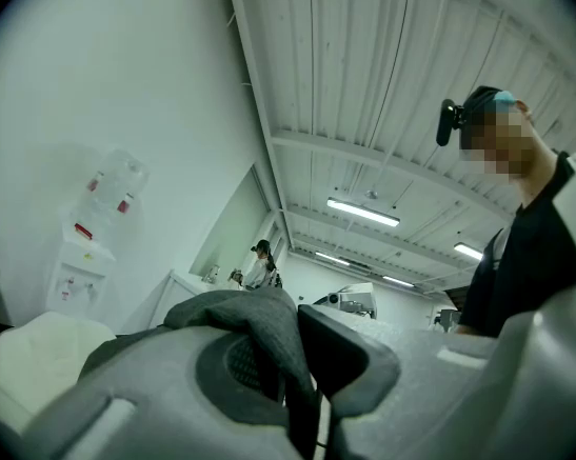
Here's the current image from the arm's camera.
- Tell me whether the point at <322, 115> is closer to the camera than the point at <303, 133>.
= Yes
- What's the length of the vector from the point at <333, 139> to the point at <440, 270>? [m] No need to be exact. Digits only.
= 4.5
- How far does the point at <322, 115> sit from the point at <269, 96>? [m] No need to be exact. Digits only.
= 0.7
- depth of the point at <269, 96>
[m] No need to be exact. Digits only.
= 1.5
